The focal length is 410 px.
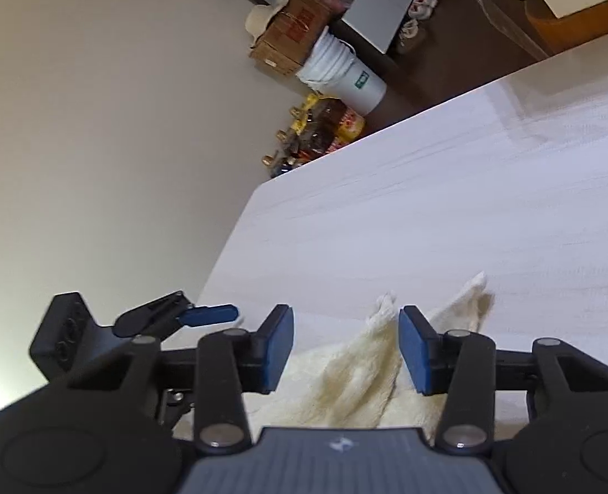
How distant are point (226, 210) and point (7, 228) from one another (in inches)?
42.08

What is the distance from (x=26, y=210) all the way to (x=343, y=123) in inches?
61.15

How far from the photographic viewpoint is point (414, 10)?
2.093 metres

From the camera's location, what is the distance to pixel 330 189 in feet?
1.250

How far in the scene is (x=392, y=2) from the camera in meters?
2.070

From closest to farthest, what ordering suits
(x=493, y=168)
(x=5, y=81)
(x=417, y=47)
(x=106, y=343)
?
(x=493, y=168)
(x=106, y=343)
(x=5, y=81)
(x=417, y=47)

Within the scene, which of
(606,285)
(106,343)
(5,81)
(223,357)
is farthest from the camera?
(5,81)

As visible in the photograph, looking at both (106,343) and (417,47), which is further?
(417,47)

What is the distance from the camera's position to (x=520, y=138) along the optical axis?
0.198 m

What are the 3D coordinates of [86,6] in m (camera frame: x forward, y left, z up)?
(1.621, 1.145, 1.179)

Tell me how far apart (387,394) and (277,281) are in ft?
0.653

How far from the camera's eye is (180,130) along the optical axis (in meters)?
1.876

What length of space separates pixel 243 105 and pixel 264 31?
1.295ft

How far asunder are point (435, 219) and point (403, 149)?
92 millimetres

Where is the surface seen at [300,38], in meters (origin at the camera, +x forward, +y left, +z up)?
(1.857, 0.033, 1.024)

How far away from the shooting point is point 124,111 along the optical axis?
174.9cm

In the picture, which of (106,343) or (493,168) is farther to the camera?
(106,343)

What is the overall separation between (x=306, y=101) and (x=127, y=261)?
1169 millimetres

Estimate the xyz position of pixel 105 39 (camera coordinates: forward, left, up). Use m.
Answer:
(1.684, 1.012, 0.994)

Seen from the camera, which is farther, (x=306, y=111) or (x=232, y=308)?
(x=306, y=111)

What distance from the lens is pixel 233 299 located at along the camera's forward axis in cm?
45.4

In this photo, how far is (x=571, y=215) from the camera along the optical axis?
0.149 meters

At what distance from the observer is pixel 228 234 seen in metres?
1.973
